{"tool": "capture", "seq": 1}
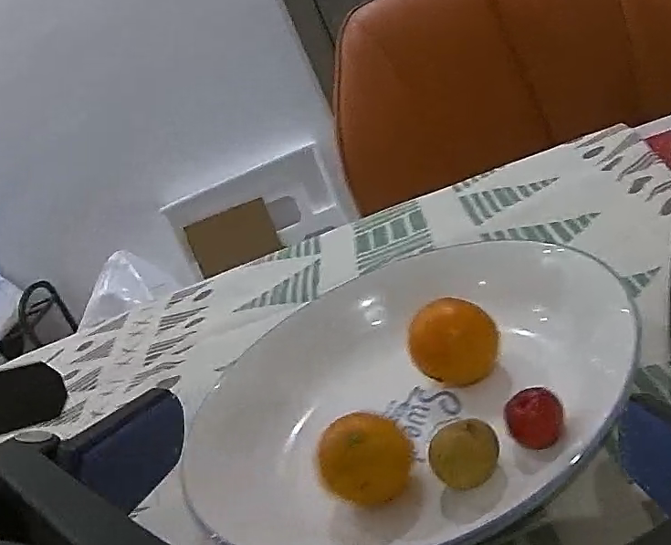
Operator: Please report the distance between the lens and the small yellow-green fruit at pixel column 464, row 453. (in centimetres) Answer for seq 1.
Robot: 24.8 cm
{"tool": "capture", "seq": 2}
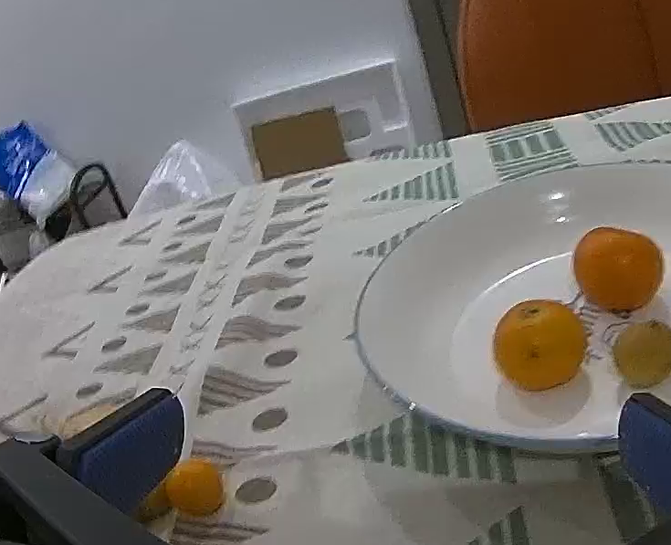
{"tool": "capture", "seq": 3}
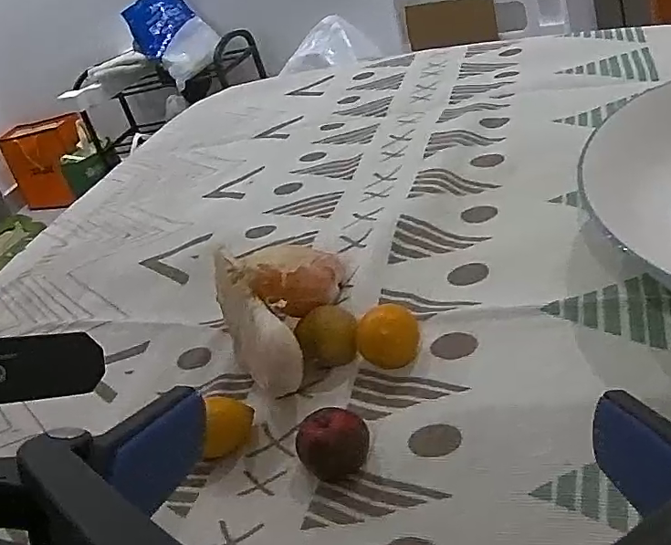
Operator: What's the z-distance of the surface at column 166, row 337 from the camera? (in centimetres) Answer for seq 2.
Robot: 41.9 cm
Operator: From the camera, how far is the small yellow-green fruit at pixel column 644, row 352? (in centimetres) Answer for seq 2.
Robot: 25.1 cm
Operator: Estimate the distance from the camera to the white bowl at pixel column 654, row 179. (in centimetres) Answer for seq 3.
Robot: 29.0 cm
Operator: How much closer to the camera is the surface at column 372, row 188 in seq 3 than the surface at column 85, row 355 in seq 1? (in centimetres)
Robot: 18.5 cm
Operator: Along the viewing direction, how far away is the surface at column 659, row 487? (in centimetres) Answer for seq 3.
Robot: 9.8 cm
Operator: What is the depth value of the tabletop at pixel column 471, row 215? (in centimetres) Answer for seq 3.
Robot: 33.9 cm
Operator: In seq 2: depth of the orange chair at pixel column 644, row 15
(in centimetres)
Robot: 70.8 cm
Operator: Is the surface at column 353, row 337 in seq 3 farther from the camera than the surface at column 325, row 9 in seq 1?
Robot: no
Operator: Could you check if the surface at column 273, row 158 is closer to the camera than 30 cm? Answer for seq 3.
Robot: no
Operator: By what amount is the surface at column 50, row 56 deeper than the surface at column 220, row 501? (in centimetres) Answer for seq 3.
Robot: 207.5 cm
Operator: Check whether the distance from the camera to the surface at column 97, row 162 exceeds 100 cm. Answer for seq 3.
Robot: yes
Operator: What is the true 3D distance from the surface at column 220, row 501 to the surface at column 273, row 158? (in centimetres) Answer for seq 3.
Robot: 28.4 cm
